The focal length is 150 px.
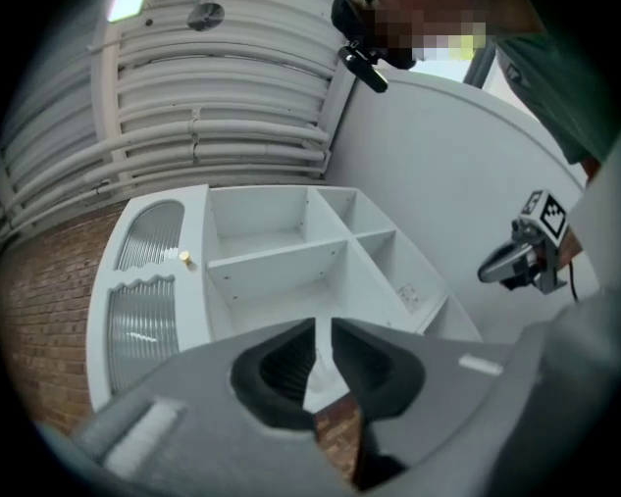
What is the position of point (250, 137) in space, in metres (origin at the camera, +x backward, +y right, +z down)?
(-1.033, -0.513, -0.928)

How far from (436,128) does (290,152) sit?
0.97m

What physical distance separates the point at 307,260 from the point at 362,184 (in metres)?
0.96

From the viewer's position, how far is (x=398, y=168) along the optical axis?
2.646ft

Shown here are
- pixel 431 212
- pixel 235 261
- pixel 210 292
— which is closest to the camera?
pixel 210 292

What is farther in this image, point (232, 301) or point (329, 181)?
point (329, 181)

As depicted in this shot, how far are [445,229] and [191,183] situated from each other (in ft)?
5.62

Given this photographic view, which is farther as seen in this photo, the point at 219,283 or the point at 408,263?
the point at 408,263

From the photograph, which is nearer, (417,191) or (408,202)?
(417,191)

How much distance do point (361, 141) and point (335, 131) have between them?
1.220ft

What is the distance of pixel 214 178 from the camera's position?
98.0cm

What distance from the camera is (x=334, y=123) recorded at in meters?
1.11

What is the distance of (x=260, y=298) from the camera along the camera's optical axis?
50.9 centimetres

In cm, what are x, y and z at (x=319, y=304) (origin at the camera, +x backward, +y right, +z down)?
(-55.1, 3.3, 21.6)

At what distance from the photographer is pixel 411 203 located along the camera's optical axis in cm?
79.3

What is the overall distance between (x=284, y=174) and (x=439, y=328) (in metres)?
1.54

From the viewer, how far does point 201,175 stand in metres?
0.91

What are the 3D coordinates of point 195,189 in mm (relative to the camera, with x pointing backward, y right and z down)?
(-406, -381, -192)

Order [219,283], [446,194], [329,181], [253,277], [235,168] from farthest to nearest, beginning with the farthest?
[329,181], [235,168], [446,194], [253,277], [219,283]

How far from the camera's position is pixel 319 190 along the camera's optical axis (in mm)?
642

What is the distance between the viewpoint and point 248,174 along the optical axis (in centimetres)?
109.8

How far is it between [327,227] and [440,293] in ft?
1.58

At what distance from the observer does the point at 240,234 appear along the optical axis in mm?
654
